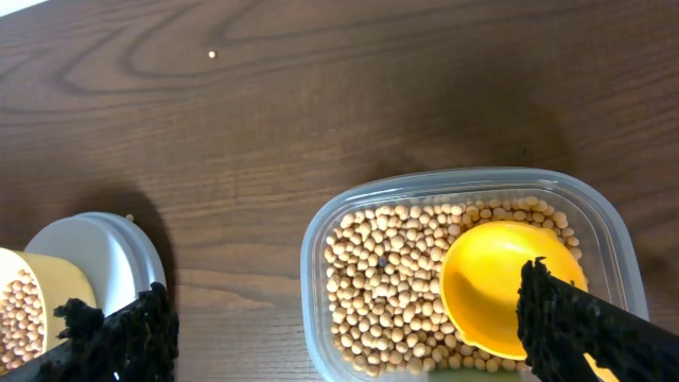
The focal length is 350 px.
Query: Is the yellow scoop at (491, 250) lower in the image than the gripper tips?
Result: no
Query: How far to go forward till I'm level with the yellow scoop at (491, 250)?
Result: 7.9 cm
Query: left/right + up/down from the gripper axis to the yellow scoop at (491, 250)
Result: 8.1 cm to the right and 3.3 cm down
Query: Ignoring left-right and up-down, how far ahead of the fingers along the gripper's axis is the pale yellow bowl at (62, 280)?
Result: 12.2 cm
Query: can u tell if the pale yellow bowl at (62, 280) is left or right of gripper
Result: left
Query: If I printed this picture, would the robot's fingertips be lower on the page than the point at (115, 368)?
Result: no
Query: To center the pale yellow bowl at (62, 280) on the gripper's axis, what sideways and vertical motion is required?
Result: 19.8 cm to the left and 9.0 cm down
